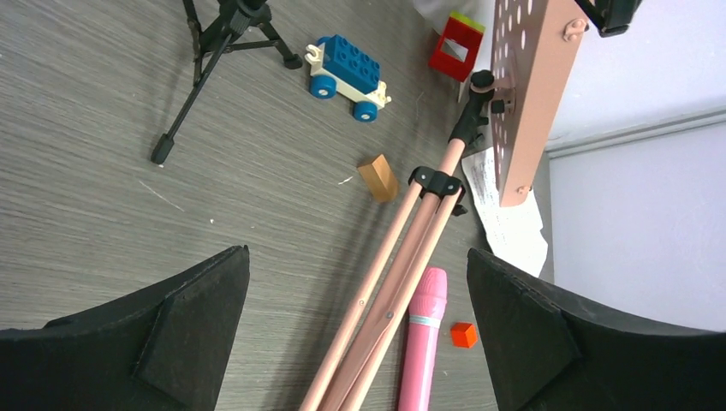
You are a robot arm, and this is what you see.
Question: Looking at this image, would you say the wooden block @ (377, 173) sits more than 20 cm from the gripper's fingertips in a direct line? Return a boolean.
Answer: True

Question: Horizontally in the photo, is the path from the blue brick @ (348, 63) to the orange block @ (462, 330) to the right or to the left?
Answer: Right.

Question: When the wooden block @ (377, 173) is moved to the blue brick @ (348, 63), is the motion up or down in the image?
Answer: Up.

